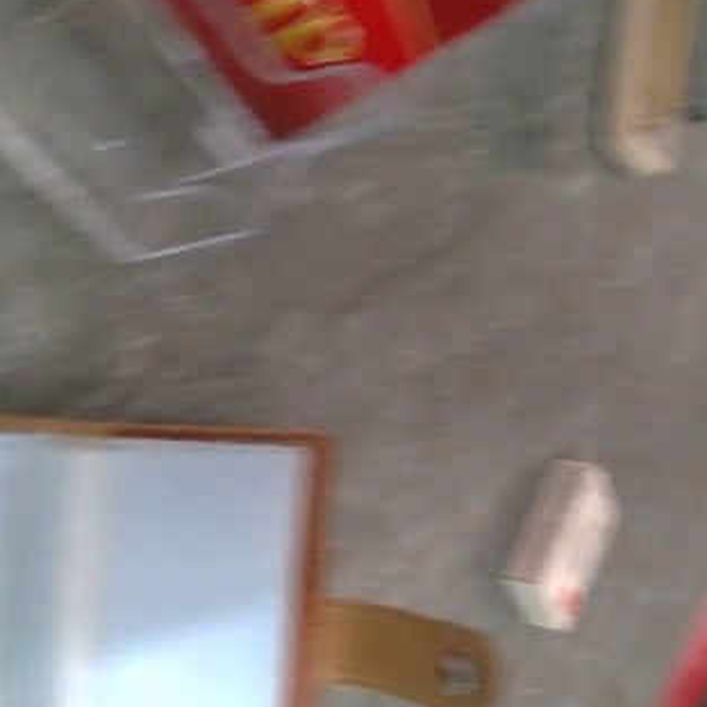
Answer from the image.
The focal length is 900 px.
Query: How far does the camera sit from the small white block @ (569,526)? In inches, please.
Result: Approximately 12.5 in.
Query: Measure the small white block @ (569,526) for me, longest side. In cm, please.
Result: Around 6.2 cm, longest side.
